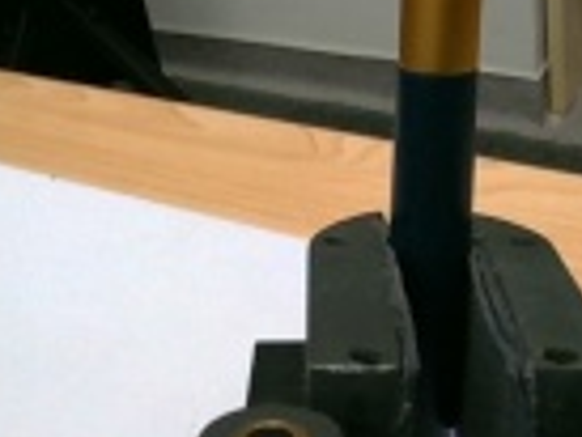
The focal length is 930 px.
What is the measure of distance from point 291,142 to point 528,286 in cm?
35.3

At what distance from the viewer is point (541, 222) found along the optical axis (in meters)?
0.356

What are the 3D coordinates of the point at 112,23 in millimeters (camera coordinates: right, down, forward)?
(-282, -311, 1499)

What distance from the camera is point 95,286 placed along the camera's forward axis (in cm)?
34.8

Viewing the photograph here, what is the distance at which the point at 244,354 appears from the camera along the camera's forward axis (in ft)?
0.998

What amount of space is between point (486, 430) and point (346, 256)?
0.023 m

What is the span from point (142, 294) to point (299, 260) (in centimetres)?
5.8

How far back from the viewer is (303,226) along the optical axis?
380mm

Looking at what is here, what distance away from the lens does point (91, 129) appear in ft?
1.592

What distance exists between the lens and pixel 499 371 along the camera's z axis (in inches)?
3.26

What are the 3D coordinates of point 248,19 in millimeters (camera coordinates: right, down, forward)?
(-70, -343, 1607)

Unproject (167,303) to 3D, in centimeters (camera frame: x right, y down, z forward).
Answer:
(-4.3, 3.1, 33.3)

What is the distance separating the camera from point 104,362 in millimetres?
314

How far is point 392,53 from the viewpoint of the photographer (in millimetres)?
1521

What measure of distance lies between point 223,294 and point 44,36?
1.197 meters

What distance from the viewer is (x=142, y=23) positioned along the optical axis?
147.4 cm
